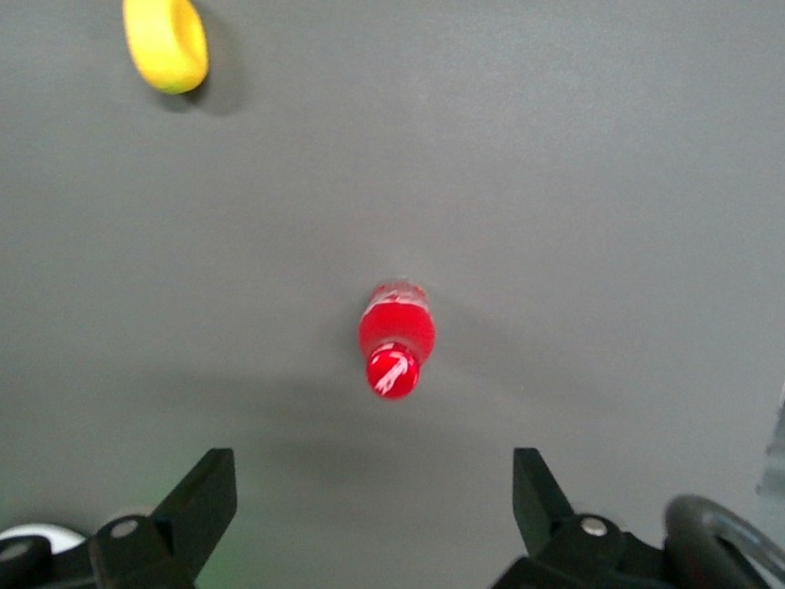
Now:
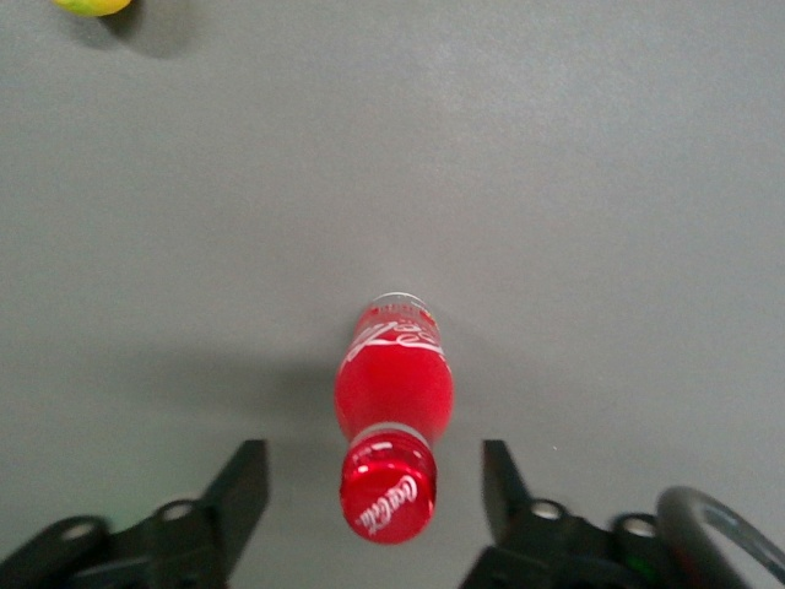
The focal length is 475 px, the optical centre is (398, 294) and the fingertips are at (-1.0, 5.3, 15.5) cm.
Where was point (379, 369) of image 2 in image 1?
[386, 316]
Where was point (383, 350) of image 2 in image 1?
[388, 305]
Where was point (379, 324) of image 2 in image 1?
[385, 293]
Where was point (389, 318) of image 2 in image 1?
[392, 289]
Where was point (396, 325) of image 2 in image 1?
[396, 292]
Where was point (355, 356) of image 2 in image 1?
[369, 311]
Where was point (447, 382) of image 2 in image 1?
[430, 325]
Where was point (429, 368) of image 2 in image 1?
[418, 316]
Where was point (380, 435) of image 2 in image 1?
[387, 342]
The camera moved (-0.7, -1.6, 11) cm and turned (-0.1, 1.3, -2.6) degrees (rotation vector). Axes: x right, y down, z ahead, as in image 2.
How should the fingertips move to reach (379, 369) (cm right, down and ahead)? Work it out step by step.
Match in image 1: (386, 316)
Lens distortion: small
Corrected for the turn = (386, 316) rotated by (0.1, -1.3, 2.6) degrees = (374, 314)
Disparity in y = 314 - 369 = -55 px
Pixels from centre = 314 - 294 = 20 px
Depth = (focal length * move down - pixels from centre * move ahead) / disparity = (475 * (-1.6) - 20 * 11) / (-55) = (-760 - 220) / (-55) = -980 / (-55) = 17.8 cm
Right of the camera = (x - centre x) * depth / focal length = (379 - 398) * 17.8 / 475 = -0.7 cm
Down from the camera = (y - centre y) * depth / focal length = (369 - 294) * 17.8 / 475 = 2.8 cm
Offset = (right, down, depth) - fingertips = (-0.7, 2.8, 17.8) - (-1.0, 5.3, 15.5) = (0.3, -2.5, 2.3) cm
Between the fingers? no
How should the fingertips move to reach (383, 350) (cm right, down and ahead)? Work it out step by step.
Match in image 1: (388, 305)
Lens distortion: small
Corrected for the turn = (388, 305) rotated by (0.1, -1.3, 2.6) degrees = (377, 303)
Disparity in y = 303 - 350 = -47 px
Pixels from centre = 303 - 294 = 9 px
Depth = (focal length * move down - pixels from centre * move ahead) / disparity = (475 * (-1.6) - 9 * 11) / (-47) = (-760 - 99) / (-47) = -859 / (-47) = 18.3 cm
Right of the camera = (x - centre x) * depth / focal length = (383 - 398) * 18.3 / 475 = -0.6 cm
Down from the camera = (y - centre y) * depth / focal length = (350 - 294) * 18.3 / 475 = 2.2 cm
Offset = (right, down, depth) - fingertips = (-0.6, 2.2, 18.3) - (-1.0, 5.3, 15.5) = (0.4, -3.1, 2.8) cm
Between the fingers? no
